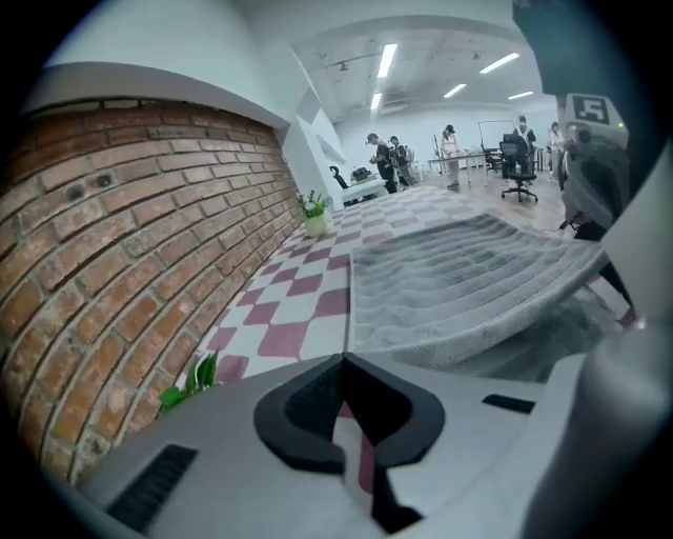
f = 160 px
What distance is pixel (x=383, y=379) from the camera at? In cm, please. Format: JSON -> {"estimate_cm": 7}
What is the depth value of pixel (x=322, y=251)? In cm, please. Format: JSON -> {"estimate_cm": 48}
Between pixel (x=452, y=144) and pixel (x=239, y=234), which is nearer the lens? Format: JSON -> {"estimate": "pixel (x=239, y=234)"}
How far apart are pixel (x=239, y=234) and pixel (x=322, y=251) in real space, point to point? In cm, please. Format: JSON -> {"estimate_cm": 32}
